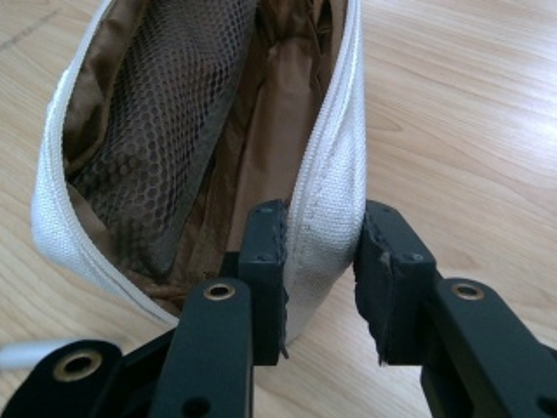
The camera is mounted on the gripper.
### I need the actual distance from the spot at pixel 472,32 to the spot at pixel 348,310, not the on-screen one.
Estimated: 22.1 centimeters.

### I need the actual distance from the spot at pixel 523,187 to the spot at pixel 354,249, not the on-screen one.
Estimated: 15.0 centimeters.

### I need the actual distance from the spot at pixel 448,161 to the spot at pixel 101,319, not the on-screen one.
Estimated: 20.1 centimeters.

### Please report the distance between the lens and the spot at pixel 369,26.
Roughly 28.0 centimeters from the viewpoint.

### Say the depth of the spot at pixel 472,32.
I'd say 26.3 centimeters.

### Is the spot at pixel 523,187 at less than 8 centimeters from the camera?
No.

